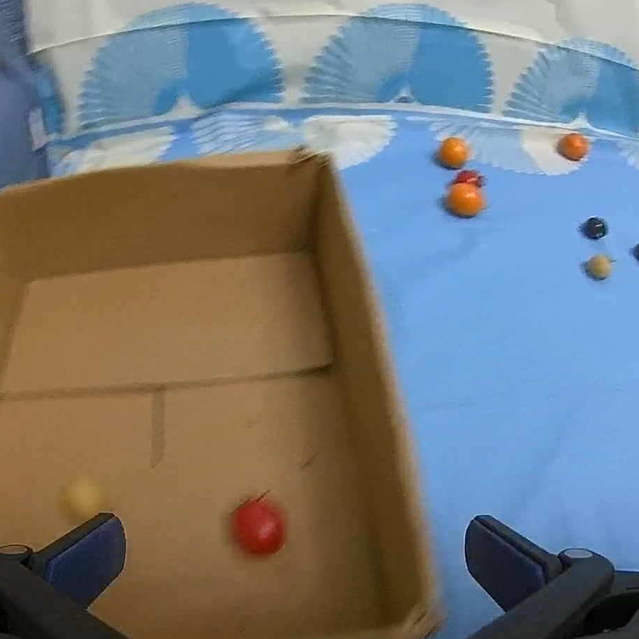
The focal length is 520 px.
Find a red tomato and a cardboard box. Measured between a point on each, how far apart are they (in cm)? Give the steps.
Red tomato: pixel (259, 530), depth ≈ 28.7 cm
Cardboard box: pixel (370, 346), depth ≈ 28.5 cm
Difference in the image plane ≈ 12.0 cm
Depth difference = 28.7 - 28.5 = 0.2 cm
Distance = √(difference in the image plane² + depth difference²) = √(12.0² + 0.2²) = 12.0 cm
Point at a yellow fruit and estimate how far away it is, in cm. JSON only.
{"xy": [83, 497], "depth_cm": 30.1}
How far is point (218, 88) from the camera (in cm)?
58.8
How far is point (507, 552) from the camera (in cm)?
11.1
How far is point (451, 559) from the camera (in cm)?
32.3
